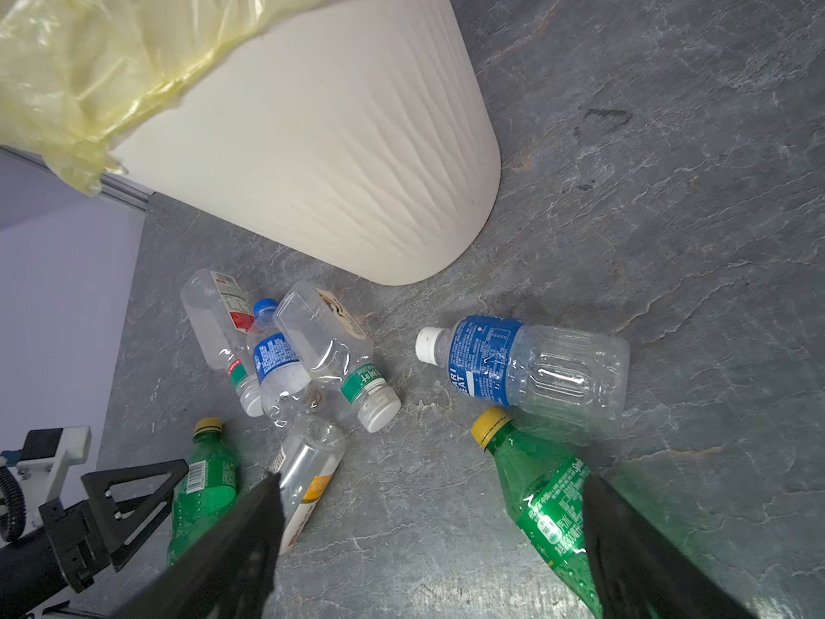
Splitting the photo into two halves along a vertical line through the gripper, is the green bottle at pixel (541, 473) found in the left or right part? right
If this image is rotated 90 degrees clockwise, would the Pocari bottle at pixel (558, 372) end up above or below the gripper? below
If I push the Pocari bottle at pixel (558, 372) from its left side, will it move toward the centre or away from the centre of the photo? away from the centre
